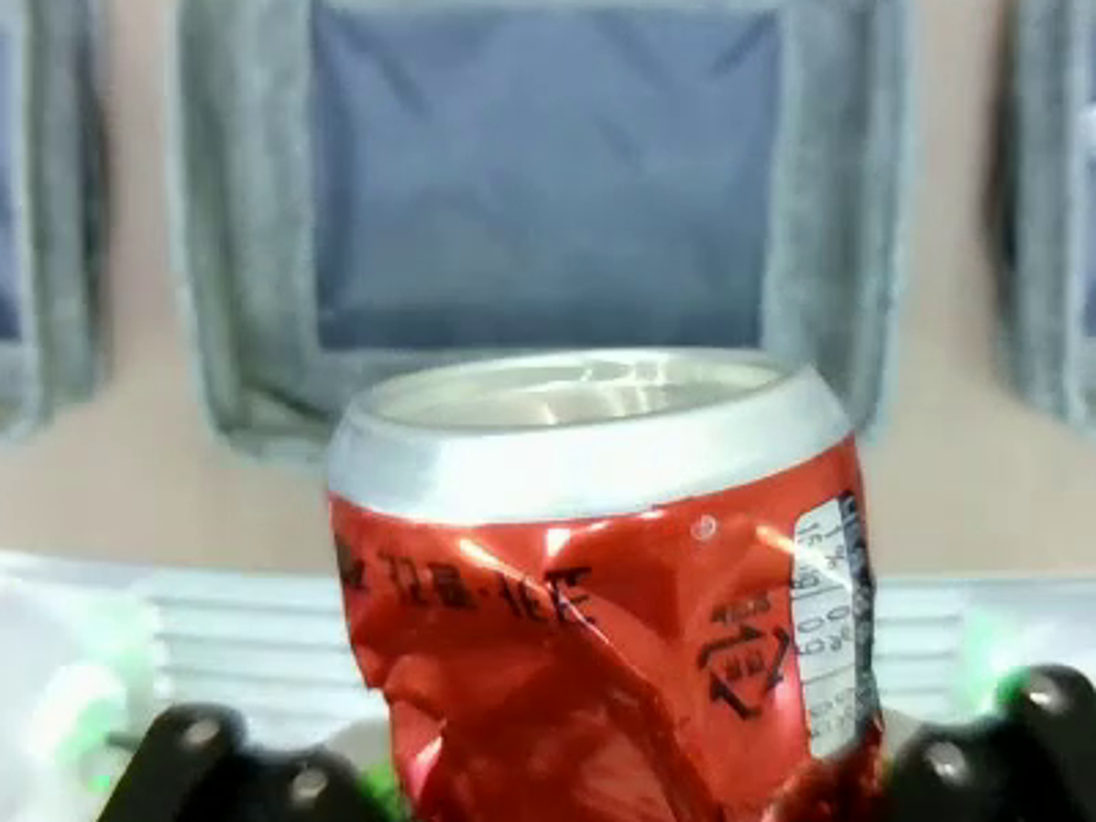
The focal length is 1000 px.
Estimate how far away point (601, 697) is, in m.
0.08
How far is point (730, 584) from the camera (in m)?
0.08
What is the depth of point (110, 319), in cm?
45.6
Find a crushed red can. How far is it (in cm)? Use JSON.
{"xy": [601, 549], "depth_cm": 8.0}
